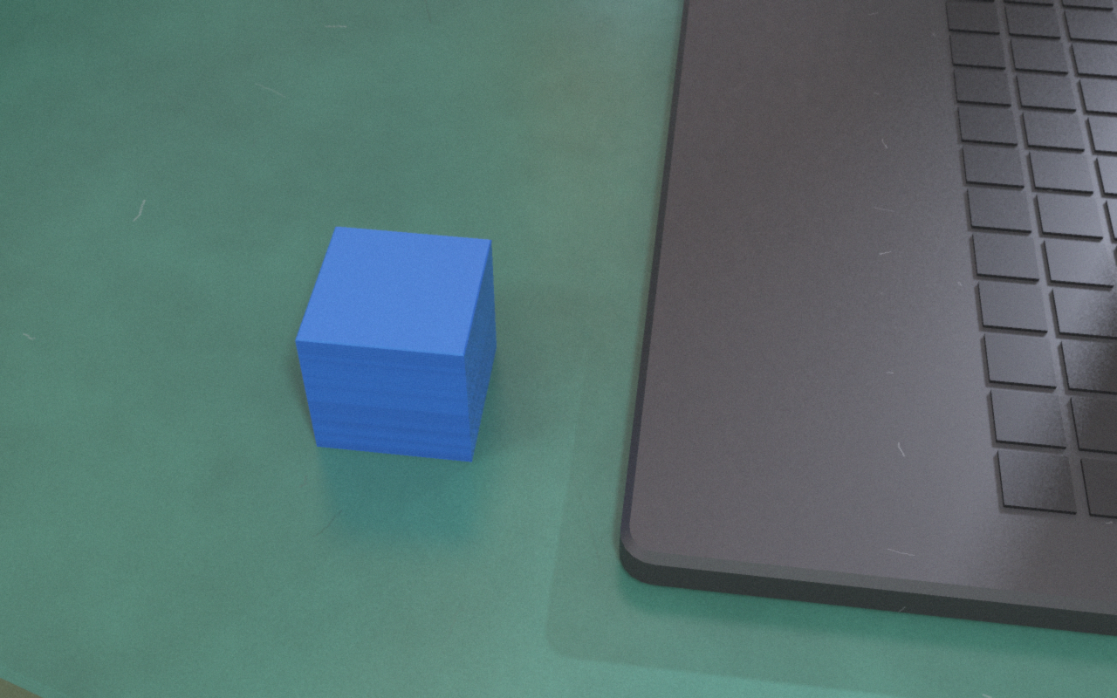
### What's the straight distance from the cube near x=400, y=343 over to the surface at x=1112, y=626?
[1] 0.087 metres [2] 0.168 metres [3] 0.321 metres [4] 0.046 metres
[2]

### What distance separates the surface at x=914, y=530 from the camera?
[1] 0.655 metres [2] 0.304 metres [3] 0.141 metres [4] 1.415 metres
[2]

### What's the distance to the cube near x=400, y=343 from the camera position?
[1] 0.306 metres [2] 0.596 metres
[1]

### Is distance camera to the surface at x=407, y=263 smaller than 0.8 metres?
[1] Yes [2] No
[1]

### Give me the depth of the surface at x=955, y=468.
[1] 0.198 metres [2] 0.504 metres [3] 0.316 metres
[3]

